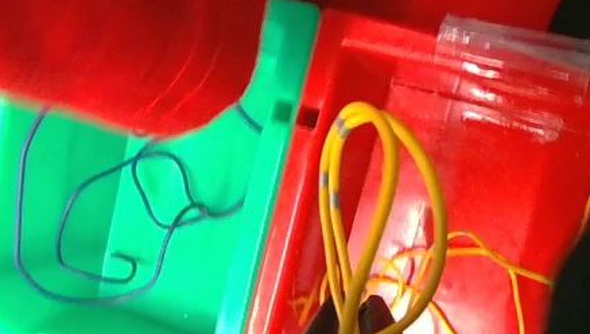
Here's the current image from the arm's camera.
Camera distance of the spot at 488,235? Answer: 0.242 metres
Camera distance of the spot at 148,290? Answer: 0.300 metres
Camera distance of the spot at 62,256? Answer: 0.279 metres
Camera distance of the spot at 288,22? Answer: 0.194 metres
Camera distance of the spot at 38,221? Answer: 0.260 metres
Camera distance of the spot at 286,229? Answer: 0.197 metres
